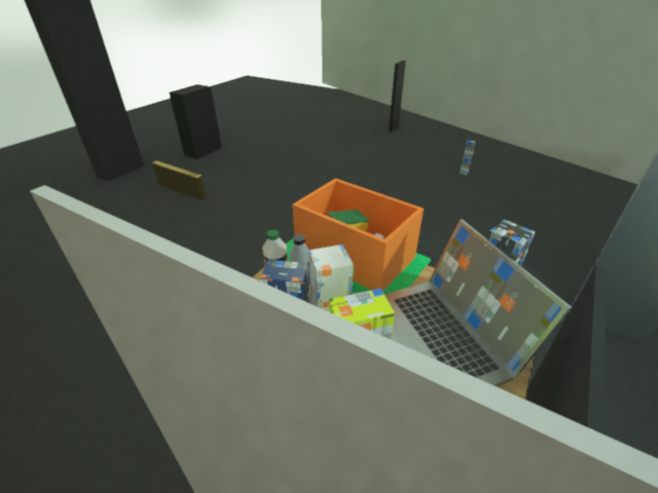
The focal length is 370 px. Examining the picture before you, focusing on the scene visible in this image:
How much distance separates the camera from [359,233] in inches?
36.63

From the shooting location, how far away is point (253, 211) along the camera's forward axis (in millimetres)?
2840

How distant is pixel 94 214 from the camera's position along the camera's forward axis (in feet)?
1.569

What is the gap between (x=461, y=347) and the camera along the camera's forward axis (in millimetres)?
840

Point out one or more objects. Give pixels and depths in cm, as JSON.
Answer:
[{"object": "laptop", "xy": [477, 310], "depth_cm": 86.7}]

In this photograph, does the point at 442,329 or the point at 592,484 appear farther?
the point at 442,329

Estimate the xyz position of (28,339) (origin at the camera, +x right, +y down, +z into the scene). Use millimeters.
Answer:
(-1505, 466, 1864)

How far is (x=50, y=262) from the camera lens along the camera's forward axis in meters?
2.352

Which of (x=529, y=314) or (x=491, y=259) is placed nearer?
(x=529, y=314)

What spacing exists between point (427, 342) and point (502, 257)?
9.92 inches

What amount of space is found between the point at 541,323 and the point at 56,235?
2.836 ft

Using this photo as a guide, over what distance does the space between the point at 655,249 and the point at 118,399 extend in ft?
7.841

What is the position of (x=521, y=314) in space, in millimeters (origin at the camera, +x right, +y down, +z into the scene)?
(396, 141, 766)

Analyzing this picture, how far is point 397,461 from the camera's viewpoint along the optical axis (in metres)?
0.378

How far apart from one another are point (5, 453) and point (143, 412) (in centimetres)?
49.1

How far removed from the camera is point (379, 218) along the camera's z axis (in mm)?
1116

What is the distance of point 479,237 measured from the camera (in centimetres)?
86.8

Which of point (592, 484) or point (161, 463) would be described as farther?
point (161, 463)
